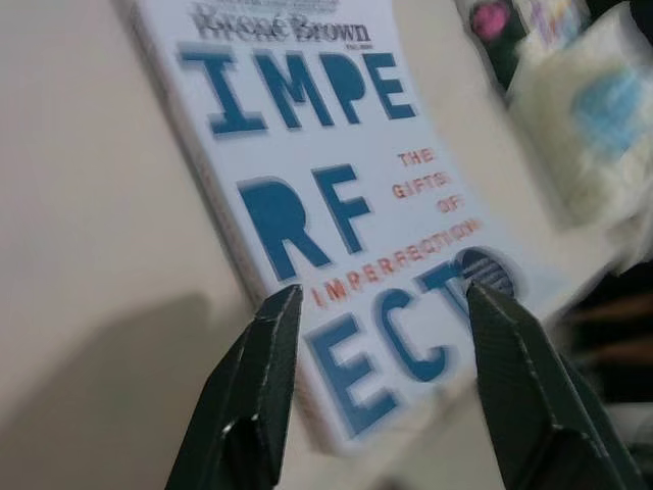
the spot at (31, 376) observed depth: 3.8in
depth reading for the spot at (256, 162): 6.3in
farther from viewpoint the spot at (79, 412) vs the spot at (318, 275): The spot at (318, 275)
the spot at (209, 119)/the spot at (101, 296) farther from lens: The spot at (209, 119)
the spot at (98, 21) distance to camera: 5.6in
